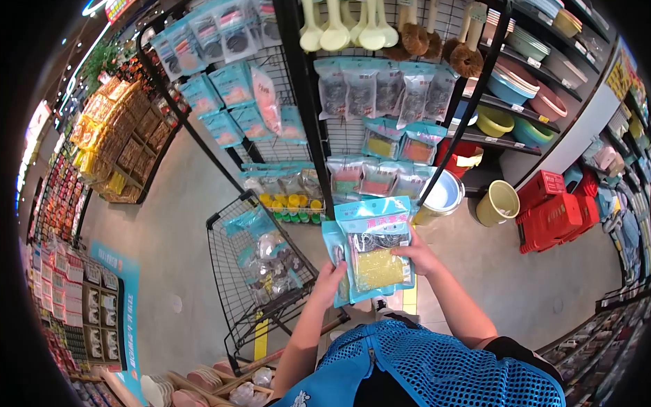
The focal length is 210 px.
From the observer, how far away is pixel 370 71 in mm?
493

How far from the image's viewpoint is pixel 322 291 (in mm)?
429

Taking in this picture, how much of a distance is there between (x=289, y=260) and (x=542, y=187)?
1.987m

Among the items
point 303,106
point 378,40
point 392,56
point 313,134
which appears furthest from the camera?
point 313,134

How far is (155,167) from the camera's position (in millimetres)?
2413

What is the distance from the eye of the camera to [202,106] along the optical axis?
62.6 centimetres

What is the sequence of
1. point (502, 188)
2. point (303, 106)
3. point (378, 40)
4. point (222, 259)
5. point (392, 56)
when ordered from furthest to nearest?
point (502, 188), point (222, 259), point (303, 106), point (392, 56), point (378, 40)

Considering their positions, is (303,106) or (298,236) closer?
(303,106)

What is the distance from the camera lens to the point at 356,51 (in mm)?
505

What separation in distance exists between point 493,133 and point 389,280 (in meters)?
1.224

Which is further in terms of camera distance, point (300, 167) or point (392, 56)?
point (300, 167)

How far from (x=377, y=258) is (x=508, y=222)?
1.794m

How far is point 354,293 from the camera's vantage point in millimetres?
433

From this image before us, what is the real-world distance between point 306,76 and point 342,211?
1.206 feet

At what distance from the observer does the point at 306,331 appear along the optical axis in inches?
15.41

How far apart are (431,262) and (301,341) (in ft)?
1.053

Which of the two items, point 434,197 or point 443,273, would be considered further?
point 434,197

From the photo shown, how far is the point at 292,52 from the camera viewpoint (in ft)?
1.324

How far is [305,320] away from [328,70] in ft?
2.090

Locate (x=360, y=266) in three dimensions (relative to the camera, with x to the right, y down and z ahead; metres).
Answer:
(0.071, 0.131, 0.420)

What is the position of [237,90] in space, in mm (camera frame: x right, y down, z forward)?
(-298, -374, 591)

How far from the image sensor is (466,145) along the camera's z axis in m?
1.271

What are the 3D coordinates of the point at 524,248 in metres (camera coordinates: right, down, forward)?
(1.766, 0.400, 1.241)
